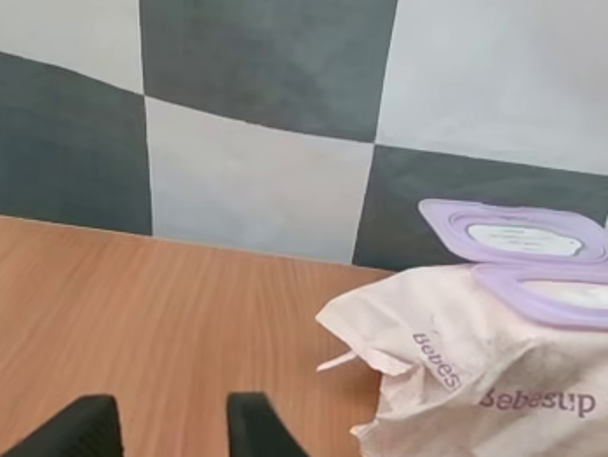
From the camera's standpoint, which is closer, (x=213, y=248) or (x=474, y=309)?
(x=474, y=309)

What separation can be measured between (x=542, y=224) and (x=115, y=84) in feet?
0.905

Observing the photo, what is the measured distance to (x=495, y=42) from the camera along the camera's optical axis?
415 millimetres

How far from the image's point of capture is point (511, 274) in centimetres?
29.9

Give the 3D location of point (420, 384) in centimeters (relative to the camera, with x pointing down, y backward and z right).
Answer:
(6.6, -28.6, 4.9)

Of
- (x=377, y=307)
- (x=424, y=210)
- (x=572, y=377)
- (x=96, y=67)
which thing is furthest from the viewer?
(x=96, y=67)

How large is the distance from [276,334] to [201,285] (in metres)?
0.064

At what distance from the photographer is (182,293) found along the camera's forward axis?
0.402 m

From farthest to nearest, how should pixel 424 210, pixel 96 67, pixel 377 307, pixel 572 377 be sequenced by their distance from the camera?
1. pixel 96 67
2. pixel 424 210
3. pixel 377 307
4. pixel 572 377

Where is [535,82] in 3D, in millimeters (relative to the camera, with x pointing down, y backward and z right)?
(-85, -423, 137)

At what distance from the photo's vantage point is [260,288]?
41.8cm

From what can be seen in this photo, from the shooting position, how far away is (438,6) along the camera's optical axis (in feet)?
1.349

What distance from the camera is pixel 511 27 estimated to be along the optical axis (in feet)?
1.347

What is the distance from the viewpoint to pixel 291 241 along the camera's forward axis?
46.3cm

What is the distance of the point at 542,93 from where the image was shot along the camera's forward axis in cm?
42.5

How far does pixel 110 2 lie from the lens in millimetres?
420

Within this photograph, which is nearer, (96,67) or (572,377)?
(572,377)

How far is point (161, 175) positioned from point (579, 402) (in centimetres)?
29.9

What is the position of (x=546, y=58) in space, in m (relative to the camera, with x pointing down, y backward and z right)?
(-0.098, -0.416, 0.140)

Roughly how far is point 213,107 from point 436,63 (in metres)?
0.139

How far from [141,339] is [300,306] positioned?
10.0 cm

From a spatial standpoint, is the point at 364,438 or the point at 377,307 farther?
the point at 377,307

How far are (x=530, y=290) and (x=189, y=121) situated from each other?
24.8cm
